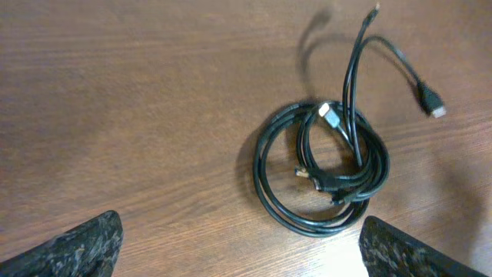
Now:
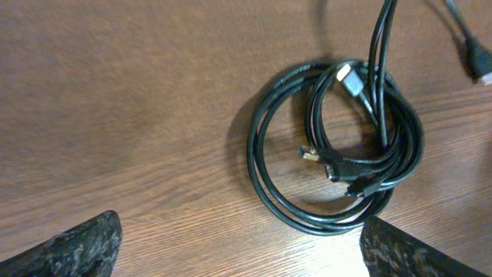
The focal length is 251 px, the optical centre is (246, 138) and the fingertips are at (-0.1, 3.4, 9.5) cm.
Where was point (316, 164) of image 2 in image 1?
[307, 181]
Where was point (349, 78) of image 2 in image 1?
[328, 114]
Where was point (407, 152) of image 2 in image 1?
[377, 171]
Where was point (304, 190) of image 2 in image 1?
[298, 203]
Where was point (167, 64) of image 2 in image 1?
[190, 106]
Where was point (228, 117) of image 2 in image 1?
[237, 145]
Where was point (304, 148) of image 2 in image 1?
[296, 168]
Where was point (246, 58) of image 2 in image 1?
[249, 100]
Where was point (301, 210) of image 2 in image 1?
[298, 216]
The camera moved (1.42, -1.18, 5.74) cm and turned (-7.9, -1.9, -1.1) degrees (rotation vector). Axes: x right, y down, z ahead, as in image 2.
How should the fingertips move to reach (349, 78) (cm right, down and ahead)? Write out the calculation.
Same point in image 1: (328, 114)
Lens distortion: small
Corrected for the turn = (328, 114) rotated by (7.9, 1.9, 1.1) degrees = (340, 80)
Disparity in x = 340 - 349 = -9 px, too small to triangulate
Depth: about 20.7 cm
Right of the camera: about 8.6 cm
Down from the camera: about -5.1 cm
From the fingertips = (right, down, depth) - fingertips = (8.6, -5.1, 20.7) - (-0.1, 3.4, 9.5) = (8.7, -8.5, 11.2) cm
Would the fingertips close on that exact spot? no
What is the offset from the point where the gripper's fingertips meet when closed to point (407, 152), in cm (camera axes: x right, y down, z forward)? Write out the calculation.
Same point in image 1: (377, 171)
Lens distortion: small
Corrected for the turn = (377, 171) rotated by (7.9, 1.9, 1.1) degrees = (386, 139)
Disparity in x = 386 - 407 = -21 px
Pixels from centre = 386 - 246 = 140 px
Depth = (focal length * move right - pixels from centre * move ahead) / disparity = (251 * 1.42 - 140 * 5.74) / (-21) = (356.42 - 803.6) / (-21) = -447.18 / (-21) = 21.3 cm
Right of the camera: about 13.9 cm
Down from the camera: about 1.2 cm
From the fingertips = (right, down, depth) - fingertips = (13.9, 1.2, 21.3) - (-0.1, 3.4, 9.5) = (14.0, -2.2, 11.8) cm
Would the fingertips close on that exact spot? no
